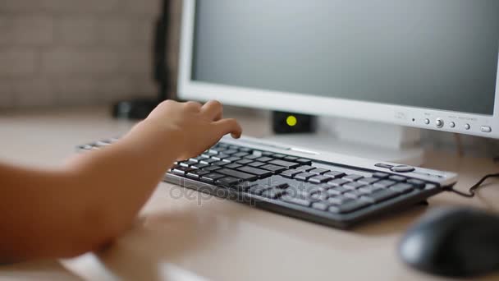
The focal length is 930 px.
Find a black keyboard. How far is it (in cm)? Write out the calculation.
Pixel: (303, 181)
Edge pixels: (83, 149), (450, 185)
Span in the image = sqrt((450 - 83)^2 + (185 - 149)^2) = 369 px
Actual span: about 34.3 cm
Distance from the camera = focal length * actual span / span in the image = 930 * 34.3 / 369 = 86.4 cm
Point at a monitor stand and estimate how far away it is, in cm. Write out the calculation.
Pixel: (361, 140)
Edge pixels: (267, 137), (422, 147)
Span in the image = sqrt((422 - 267)^2 + (147 - 137)^2) = 155 px
Actual span: about 18.4 cm
Distance from the camera = focal length * actual span / span in the image = 930 * 18.4 / 155 = 110.4 cm
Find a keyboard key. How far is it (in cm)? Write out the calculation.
Pixel: (349, 207)
Edge pixels: (329, 210), (368, 203)
Span in the image = sqrt((368 - 329)^2 + (210 - 203)^2) = 40 px
Actual span: about 3.4 cm
Distance from the camera = focal length * actual span / span in the image = 930 * 3.4 / 40 = 79.0 cm
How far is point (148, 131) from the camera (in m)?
0.827
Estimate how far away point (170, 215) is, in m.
0.817
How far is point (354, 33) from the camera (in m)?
1.039
